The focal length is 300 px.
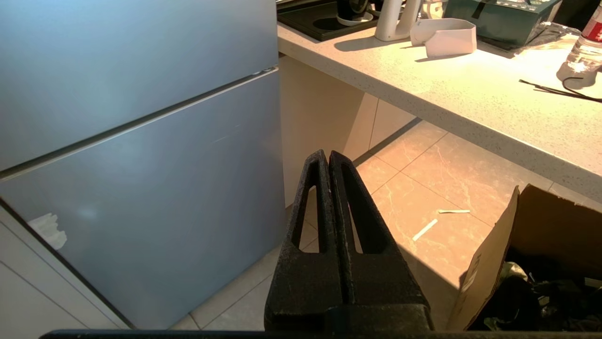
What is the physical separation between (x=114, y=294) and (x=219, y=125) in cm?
53.4

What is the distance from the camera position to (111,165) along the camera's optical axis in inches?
24.71

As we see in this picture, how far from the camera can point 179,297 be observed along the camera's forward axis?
102.6cm

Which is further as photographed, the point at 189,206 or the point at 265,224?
the point at 265,224

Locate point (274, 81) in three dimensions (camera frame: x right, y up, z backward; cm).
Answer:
(-7.0, 23.3, -82.5)

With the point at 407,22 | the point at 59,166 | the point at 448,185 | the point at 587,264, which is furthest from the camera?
the point at 448,185

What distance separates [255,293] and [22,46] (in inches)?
40.37

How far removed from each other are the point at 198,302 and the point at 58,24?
97.2 cm

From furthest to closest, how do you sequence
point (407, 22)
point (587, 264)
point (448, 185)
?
point (448, 185), point (587, 264), point (407, 22)

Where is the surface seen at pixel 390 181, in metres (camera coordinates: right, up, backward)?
(0.485, -0.074, -1.658)

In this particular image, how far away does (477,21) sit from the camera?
0.77 m

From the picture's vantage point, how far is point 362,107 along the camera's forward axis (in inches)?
54.45

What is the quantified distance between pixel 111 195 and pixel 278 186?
54.9cm

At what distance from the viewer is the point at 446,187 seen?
5.343 ft

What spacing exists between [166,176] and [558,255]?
1.36 meters

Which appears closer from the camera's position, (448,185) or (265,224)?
(265,224)

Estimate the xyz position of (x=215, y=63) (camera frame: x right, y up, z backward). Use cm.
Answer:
(-18.7, 22.8, -67.2)

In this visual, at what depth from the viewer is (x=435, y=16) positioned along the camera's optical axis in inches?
31.32

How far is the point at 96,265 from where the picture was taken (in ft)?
2.39

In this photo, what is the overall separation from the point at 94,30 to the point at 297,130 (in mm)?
721

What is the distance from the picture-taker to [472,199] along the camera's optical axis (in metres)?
1.57

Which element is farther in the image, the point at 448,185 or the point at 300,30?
the point at 448,185

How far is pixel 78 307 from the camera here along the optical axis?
87.4 cm
